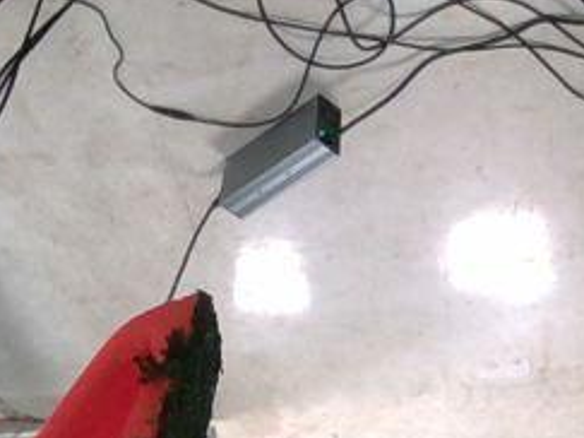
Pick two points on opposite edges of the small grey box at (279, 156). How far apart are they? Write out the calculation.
Real size ≈ 22.0 cm
Opposite edges: (217, 201), (339, 115)
Size in the image = √((339 − 217)² + (201 − 115)²) = 149 px
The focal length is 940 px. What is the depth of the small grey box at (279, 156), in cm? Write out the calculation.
Distance = focal length × real size / size in the image = 940 × 22.0 / 149 = 138.8 cm
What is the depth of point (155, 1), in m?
1.262
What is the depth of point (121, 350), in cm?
8.4
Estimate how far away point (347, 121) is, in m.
1.423
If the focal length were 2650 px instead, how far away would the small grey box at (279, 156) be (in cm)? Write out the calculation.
Distance = focal length × real size / size in the image = 2650 × 22.0 / 149 = 391.3 cm
